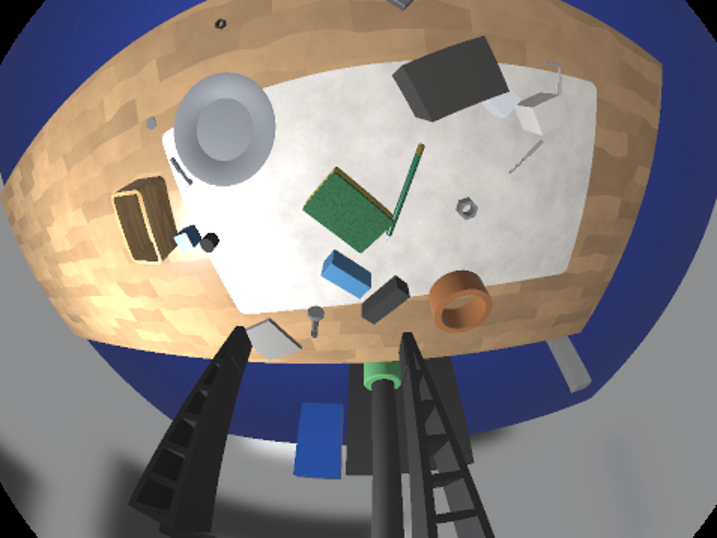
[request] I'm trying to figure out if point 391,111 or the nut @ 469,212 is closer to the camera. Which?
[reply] point 391,111
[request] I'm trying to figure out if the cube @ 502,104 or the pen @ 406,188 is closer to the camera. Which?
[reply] the cube
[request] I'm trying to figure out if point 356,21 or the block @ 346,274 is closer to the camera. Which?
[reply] point 356,21
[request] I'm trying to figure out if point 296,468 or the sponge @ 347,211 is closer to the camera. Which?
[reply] the sponge @ 347,211
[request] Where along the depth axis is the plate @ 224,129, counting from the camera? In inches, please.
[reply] 10.6 inches.
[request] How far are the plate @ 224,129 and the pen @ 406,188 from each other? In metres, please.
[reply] About 0.246 metres apart.
